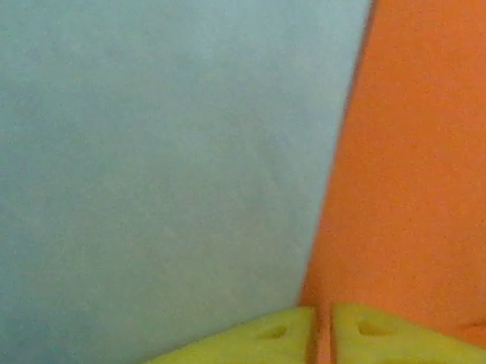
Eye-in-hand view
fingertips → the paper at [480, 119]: 2 inches.
